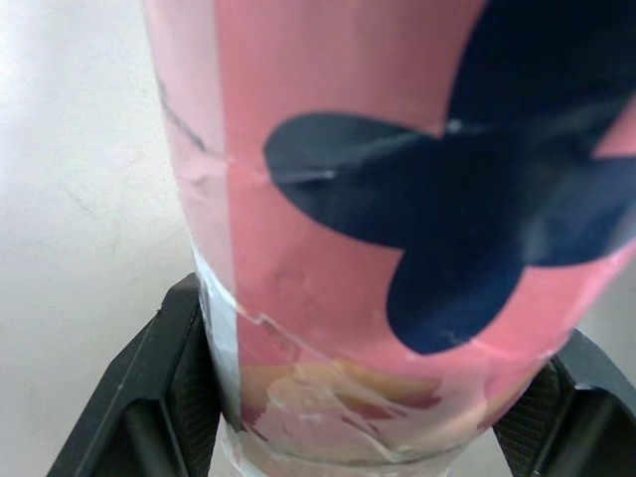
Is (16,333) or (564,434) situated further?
(16,333)

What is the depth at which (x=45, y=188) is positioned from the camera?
0.379ft

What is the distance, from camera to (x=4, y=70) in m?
0.125

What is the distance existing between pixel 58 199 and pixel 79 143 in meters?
0.019

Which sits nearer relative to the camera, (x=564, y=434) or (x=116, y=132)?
(x=564, y=434)

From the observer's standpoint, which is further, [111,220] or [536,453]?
[111,220]

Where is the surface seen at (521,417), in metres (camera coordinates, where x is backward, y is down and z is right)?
(-0.069, 0.032, 0.036)

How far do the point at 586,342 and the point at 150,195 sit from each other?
0.370 ft

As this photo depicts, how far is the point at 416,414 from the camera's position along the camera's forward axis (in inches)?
2.31

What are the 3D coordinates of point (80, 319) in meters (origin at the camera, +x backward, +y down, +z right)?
(-0.105, 0.022, -0.066)

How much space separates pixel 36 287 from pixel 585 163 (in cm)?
12.9

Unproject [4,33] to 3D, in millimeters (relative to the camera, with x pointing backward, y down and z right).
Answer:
(-129, -69, -106)

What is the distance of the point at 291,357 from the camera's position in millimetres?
56

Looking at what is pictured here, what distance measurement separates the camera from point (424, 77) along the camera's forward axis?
4.1 cm

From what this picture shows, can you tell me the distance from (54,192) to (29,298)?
0.104 feet

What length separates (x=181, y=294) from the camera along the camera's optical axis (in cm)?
7.1

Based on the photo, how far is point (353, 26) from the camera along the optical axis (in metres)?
0.039

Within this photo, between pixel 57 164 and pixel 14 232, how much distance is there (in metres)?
0.023

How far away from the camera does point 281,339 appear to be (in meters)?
0.055

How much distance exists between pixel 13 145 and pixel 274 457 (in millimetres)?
121

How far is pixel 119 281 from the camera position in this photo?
108 millimetres
